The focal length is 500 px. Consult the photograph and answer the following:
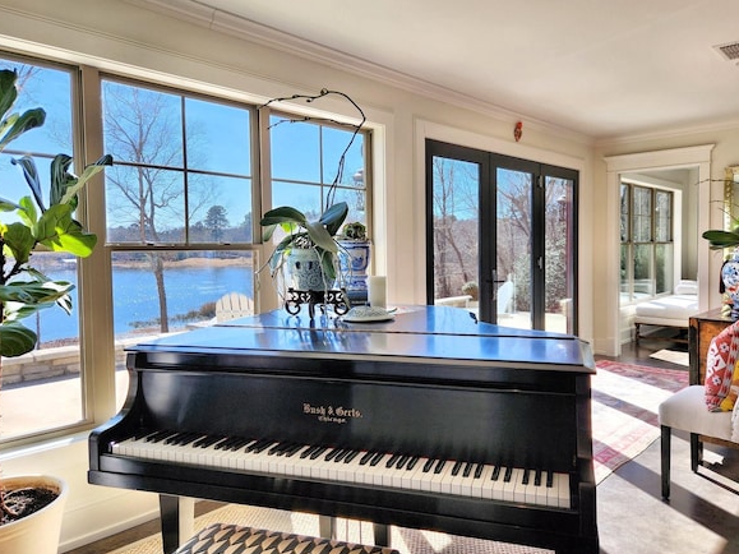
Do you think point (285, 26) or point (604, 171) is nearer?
point (285, 26)

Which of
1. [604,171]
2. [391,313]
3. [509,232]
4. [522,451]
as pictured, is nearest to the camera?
[522,451]

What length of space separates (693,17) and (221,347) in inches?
114

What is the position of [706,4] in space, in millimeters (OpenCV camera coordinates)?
(1688, -1366, 2446)

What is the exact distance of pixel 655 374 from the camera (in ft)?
16.0

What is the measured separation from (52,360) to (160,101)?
4.39 feet

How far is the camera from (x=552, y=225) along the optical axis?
522 cm

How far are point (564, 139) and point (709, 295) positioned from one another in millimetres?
2162

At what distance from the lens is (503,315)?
4673mm

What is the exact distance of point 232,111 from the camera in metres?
2.78

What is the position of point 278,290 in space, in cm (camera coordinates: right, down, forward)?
(-52, 8, 287)

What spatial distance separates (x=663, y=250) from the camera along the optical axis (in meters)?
7.41

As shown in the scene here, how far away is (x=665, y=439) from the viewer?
2524 mm

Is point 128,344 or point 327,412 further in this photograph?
point 128,344

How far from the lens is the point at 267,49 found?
279cm

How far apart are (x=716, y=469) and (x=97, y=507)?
3245 mm

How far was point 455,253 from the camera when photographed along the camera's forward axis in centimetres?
417

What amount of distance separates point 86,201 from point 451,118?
277 centimetres

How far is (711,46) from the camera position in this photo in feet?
9.81

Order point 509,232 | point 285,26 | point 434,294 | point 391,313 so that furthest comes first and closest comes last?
point 509,232, point 434,294, point 285,26, point 391,313

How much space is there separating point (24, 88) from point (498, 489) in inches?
93.8

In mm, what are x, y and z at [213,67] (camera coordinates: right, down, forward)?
(-811, -1094, 2560)
